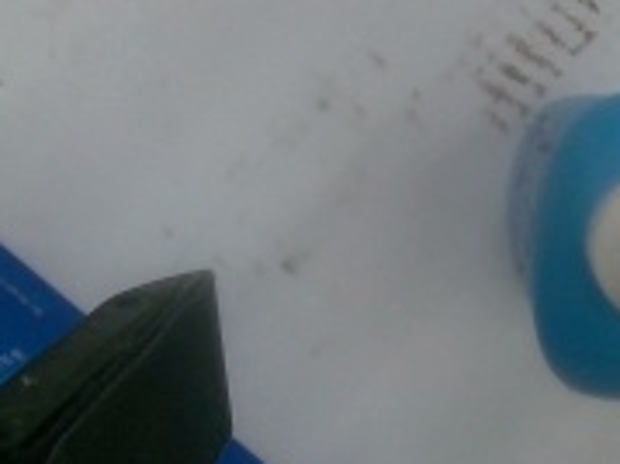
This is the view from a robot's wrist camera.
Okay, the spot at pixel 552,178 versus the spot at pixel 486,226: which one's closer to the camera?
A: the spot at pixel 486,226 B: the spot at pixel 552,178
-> B
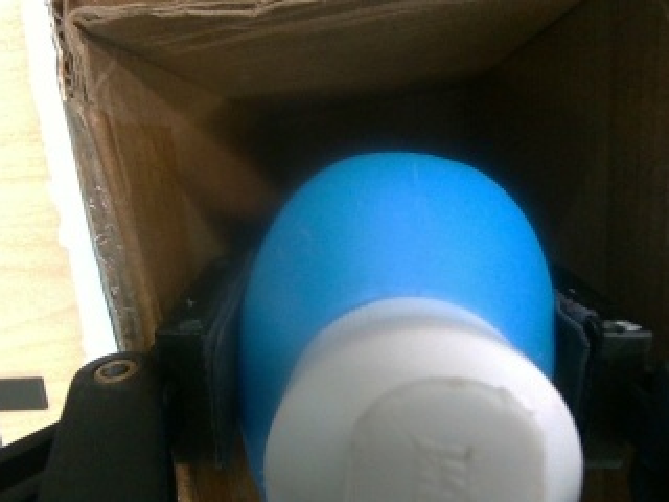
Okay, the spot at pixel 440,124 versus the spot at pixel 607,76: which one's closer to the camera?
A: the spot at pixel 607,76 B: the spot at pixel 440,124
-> A
